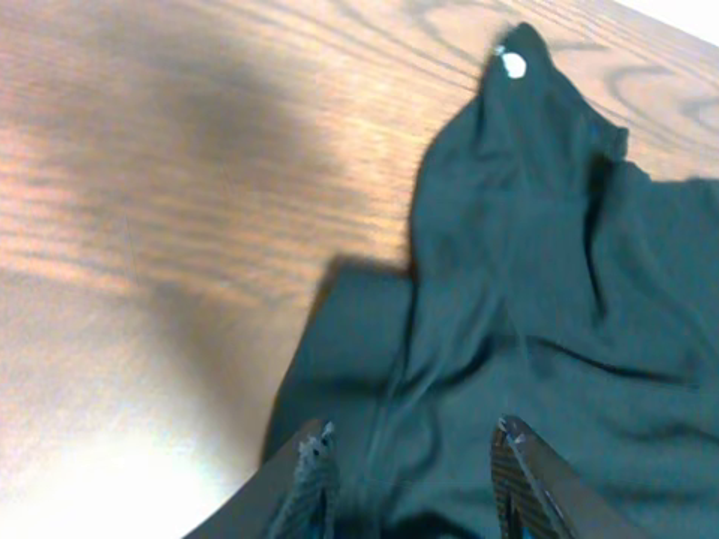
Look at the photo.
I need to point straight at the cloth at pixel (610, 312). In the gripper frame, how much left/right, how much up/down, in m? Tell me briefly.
Move 0.162 m to the right and 0.137 m down.
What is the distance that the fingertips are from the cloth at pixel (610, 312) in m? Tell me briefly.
Something like 0.349 m.
